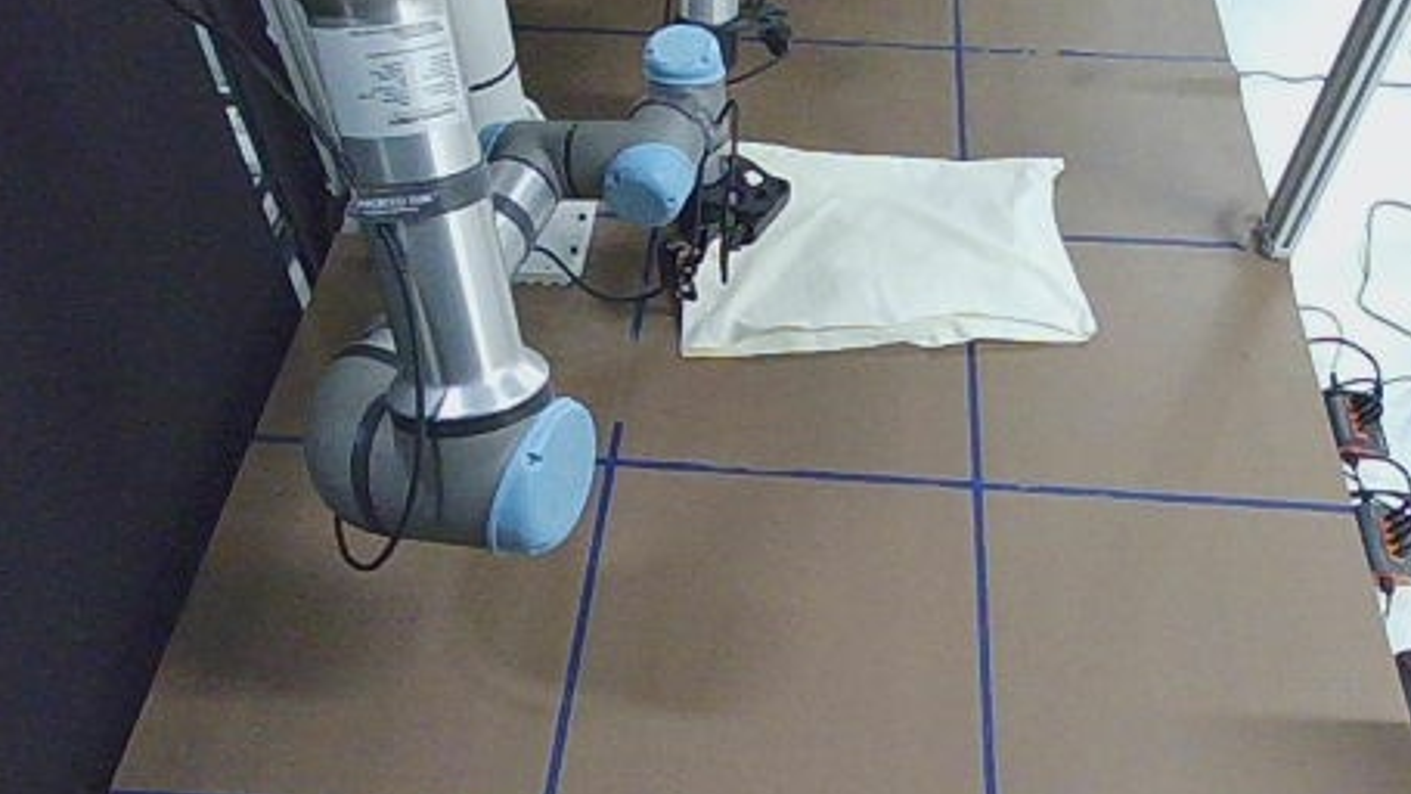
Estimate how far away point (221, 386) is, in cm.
127.8
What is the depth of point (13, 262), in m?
0.913
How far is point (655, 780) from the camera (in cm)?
104.6
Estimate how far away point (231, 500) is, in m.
1.240
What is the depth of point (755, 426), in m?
1.287
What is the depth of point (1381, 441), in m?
1.376
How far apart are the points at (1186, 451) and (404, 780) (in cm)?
88.2
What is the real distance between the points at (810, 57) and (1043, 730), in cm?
108.4
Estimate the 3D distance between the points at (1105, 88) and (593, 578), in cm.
105.6
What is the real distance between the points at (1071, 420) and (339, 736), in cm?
83.6
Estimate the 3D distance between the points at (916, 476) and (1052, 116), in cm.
68.2
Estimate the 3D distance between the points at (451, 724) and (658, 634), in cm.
21.3
